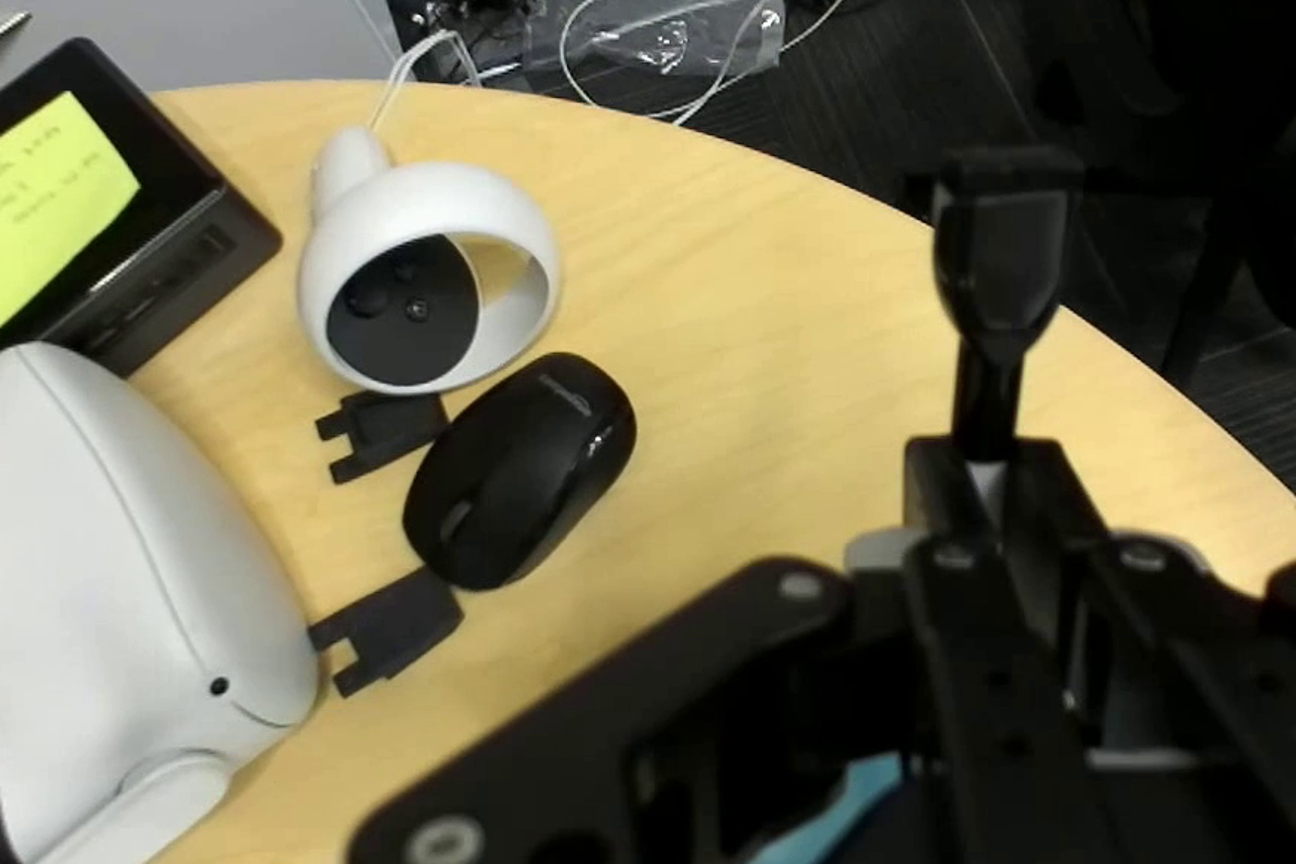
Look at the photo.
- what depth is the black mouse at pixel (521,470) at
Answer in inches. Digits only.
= 15.2
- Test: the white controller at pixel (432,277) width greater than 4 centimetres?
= yes
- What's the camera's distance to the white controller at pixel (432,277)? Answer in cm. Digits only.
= 42.2
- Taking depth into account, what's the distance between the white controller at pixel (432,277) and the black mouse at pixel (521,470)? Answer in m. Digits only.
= 0.091
